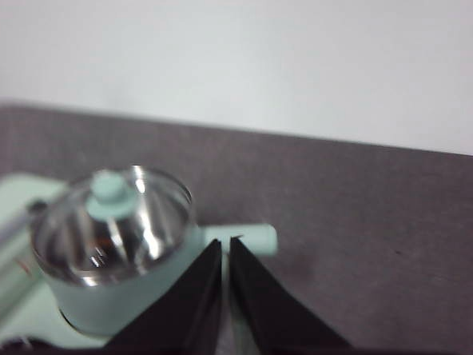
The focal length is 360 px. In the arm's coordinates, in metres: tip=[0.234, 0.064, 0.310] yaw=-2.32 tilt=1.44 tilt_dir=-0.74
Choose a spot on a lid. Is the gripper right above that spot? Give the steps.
Lid: at (85, 225)
Where the gripper would land: below the picture
Gap right in the picture ≈ -0.164 m
Gap up in the picture ≈ 0.218 m
Picture right, in the arm's axes = (cos(yaw), sin(yaw)) = (cos(-2.32), sin(-2.32)) = (-0.681, -0.732)
Picture up, in the arm's axes = (-sin(yaw), cos(yaw)) = (0.732, -0.681)
Move = gap right * picture right + gap up * picture up = -0.164 * (-0.681, -0.732) + 0.218 * (0.732, -0.681) = (0.271, -0.028) m
Target = tip + move = (0.234, 0.064) + (0.271, -0.028) = (0.505, 0.036) m
Distance to move = sqrt(0.271^2 + (-0.028)^2) = 0.272 m
Lined up (within 0.02 m)? 0.272 >= 0.02, so no
